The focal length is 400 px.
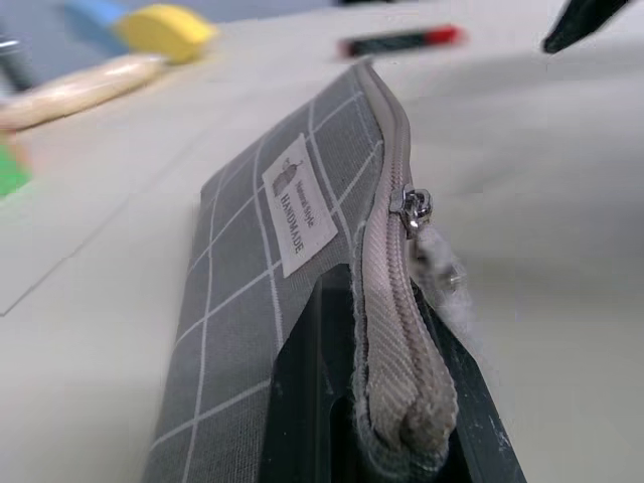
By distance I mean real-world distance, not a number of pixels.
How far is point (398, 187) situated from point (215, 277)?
0.319 ft

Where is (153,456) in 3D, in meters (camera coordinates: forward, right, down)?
(0.129, -0.055, 0.069)

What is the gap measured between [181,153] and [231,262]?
202mm

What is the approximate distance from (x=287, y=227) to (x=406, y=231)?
63 millimetres

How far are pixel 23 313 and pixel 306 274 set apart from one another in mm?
183

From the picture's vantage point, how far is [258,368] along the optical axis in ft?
0.37

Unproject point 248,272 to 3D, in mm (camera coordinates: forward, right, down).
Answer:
(145, -27, 10)

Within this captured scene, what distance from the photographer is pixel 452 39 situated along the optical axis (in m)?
0.41

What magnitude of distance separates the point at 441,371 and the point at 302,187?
0.10m

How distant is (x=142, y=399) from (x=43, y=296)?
0.365ft

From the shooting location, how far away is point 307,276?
118 millimetres

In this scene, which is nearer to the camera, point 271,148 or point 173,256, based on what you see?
point 271,148

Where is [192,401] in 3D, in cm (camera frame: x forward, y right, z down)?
(12.8, -4.2, 5.1)

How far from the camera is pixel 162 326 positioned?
7.24 inches

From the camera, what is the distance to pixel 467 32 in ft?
1.41

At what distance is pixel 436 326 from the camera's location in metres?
0.07

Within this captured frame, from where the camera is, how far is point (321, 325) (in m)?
0.07

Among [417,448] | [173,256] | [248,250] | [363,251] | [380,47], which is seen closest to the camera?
[417,448]

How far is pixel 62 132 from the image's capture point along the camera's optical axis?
0.43 m

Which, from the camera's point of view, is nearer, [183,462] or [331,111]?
[183,462]

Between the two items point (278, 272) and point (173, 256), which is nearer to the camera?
point (278, 272)

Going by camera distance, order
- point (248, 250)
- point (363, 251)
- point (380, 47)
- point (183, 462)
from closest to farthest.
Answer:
point (363, 251), point (183, 462), point (248, 250), point (380, 47)

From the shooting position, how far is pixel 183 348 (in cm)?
15.4
